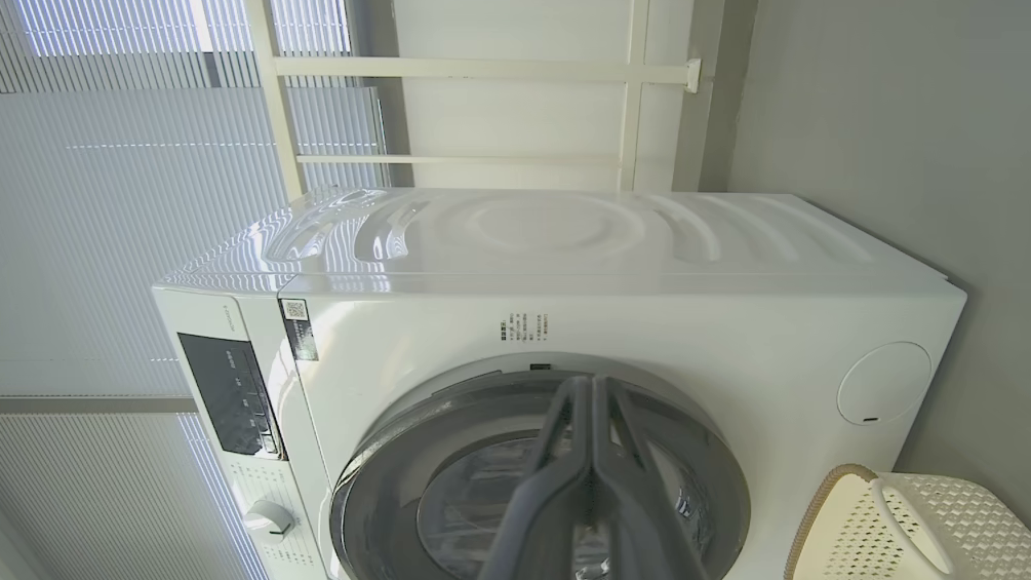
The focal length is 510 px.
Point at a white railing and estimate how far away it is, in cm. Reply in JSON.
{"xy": [632, 73], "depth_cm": 103.4}
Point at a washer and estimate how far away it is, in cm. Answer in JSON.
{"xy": [386, 322], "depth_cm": 44.0}
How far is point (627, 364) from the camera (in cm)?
46.7
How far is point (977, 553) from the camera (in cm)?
38.8
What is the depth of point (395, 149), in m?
1.108
